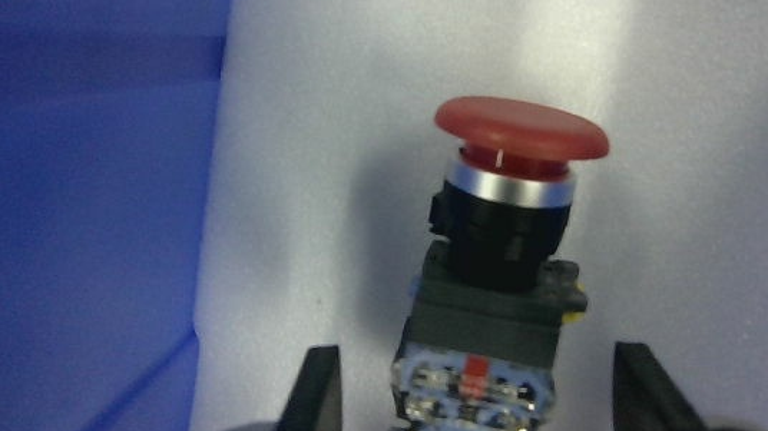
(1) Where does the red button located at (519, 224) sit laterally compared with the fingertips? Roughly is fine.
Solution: Right by 7 millimeters.
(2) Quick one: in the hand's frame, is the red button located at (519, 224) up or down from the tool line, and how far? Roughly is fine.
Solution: Up by 42 millimeters.
